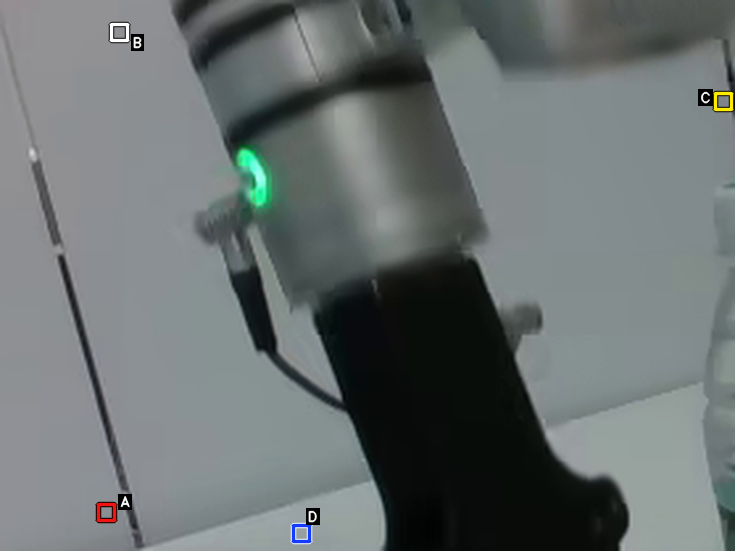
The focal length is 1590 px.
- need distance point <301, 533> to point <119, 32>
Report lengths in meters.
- 0.277 metres
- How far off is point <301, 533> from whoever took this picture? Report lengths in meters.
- 0.842 metres
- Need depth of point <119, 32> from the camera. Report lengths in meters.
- 0.862 metres
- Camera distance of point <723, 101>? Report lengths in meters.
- 0.962 metres
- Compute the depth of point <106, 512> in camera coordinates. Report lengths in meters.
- 0.884 metres
